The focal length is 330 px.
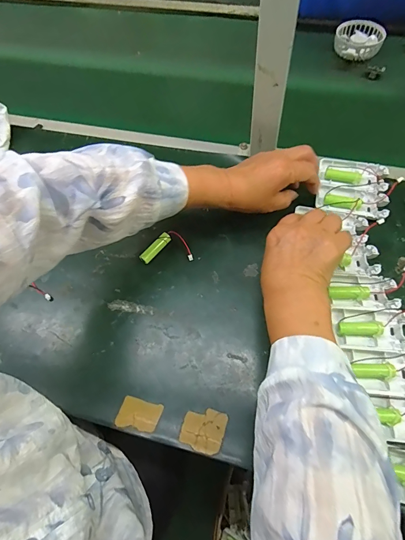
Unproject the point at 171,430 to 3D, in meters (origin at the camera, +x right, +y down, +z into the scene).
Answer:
(-0.033, 0.172, 0.349)

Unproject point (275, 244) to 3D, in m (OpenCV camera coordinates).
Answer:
(0.080, -0.028, 0.355)

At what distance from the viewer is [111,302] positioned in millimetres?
420

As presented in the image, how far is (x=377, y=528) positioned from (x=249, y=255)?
0.30 metres

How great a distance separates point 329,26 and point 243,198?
0.55 m

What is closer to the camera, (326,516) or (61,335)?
(326,516)

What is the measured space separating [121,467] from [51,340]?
0.19 m

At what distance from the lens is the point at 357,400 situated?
0.24 meters

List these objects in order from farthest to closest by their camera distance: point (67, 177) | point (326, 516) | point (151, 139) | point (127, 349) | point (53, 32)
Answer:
point (53, 32) > point (151, 139) > point (127, 349) > point (67, 177) > point (326, 516)

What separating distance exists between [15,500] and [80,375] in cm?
17.0

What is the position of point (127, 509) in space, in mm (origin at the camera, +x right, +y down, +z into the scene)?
(-67, 214, 291)

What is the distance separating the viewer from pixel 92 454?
1.116ft

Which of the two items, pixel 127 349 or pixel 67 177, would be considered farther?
pixel 127 349

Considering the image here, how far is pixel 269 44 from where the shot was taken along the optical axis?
0.36 metres

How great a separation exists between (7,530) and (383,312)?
0.39 metres

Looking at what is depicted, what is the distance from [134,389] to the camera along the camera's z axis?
14.68 inches

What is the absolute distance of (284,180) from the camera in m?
0.39

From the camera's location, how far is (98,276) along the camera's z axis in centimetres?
44.2

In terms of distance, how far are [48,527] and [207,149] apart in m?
0.49

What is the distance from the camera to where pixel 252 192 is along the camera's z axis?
0.39m

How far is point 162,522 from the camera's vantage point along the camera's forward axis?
16.94 inches

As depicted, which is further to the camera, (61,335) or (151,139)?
(151,139)

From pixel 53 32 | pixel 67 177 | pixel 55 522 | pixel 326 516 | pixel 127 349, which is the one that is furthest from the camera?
pixel 53 32
